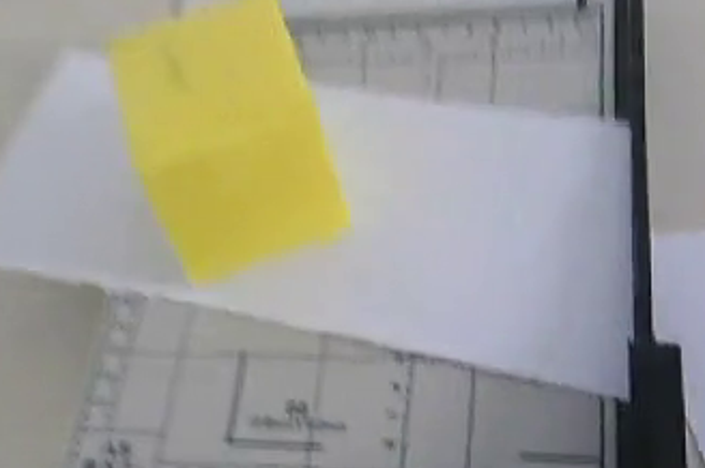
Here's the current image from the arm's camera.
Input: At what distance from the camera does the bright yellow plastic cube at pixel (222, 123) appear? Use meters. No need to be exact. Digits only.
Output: 0.33
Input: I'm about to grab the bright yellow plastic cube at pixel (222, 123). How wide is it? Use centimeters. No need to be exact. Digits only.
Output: 6
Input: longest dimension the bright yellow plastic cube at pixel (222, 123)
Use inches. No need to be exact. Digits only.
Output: 3
